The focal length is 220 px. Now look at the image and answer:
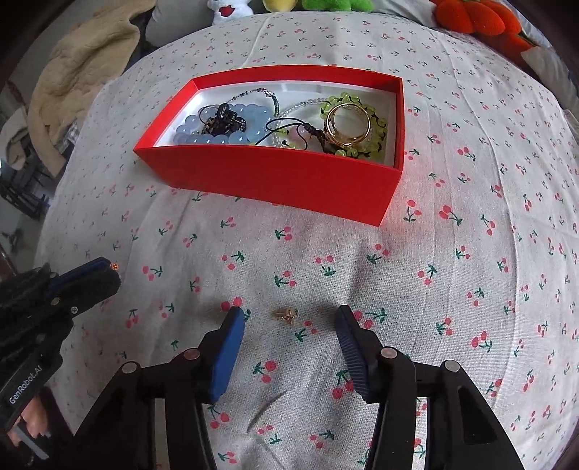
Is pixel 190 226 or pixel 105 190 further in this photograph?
pixel 105 190

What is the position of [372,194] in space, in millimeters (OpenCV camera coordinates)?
(41, -30, 102)

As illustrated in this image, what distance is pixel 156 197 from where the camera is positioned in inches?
6.61

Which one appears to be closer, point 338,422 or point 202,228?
point 338,422

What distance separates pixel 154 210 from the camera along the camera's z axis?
0.537ft

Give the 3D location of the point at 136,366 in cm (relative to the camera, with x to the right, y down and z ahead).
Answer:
(-5.8, 4.3, 6.1)

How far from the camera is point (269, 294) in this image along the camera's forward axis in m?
0.128

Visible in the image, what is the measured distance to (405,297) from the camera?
0.111 meters

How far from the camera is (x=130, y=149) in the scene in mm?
201

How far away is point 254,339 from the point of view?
120 mm

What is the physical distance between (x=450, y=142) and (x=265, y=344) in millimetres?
213

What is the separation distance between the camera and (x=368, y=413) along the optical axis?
9.3 centimetres

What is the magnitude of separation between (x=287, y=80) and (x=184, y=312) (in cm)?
18.4

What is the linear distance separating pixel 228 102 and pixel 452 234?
0.191m

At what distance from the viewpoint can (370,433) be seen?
0.285ft

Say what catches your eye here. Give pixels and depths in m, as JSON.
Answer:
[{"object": "box", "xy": [275, 181], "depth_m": 0.120}]

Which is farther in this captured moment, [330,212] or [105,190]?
[105,190]

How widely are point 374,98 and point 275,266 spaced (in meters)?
0.131
